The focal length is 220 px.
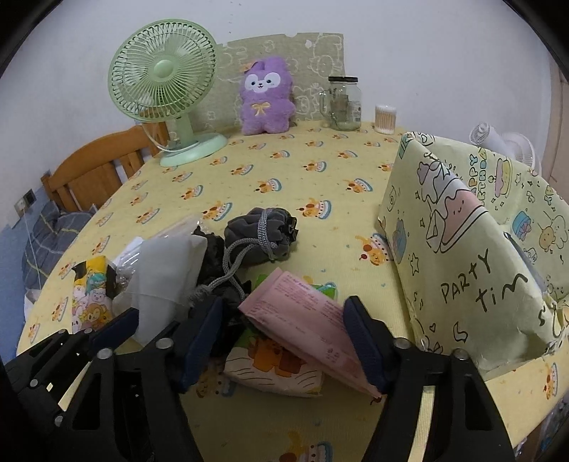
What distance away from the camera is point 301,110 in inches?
21.19

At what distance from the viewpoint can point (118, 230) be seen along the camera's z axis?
25.5 centimetres

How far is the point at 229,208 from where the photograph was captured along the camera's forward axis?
256mm

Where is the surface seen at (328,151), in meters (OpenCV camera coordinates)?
(0.081, -0.164, 0.361)

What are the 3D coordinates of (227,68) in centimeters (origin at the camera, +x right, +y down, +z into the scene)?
(-15.4, -48.8, 44.9)

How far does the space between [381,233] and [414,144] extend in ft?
0.339

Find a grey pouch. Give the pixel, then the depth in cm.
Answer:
[263, 234], 16.2 cm

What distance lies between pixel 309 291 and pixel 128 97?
0.429 metres

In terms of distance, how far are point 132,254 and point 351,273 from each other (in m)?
0.205

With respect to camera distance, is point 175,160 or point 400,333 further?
point 175,160

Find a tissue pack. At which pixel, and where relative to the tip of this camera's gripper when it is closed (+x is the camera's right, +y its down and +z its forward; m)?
[274, 369], offset (-0.005, 0.028, -0.030)

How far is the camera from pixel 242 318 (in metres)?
0.117

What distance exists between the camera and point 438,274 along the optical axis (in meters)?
0.089

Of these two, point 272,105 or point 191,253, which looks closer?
point 191,253

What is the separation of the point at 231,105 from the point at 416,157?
0.594 meters

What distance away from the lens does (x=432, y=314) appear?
9.3 centimetres

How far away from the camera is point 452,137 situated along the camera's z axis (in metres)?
0.511

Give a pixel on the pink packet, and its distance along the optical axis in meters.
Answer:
(306, 319), 0.110 meters

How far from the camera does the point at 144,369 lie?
0.056 m

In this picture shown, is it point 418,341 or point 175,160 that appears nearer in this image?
point 418,341

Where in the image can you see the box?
(469, 248)
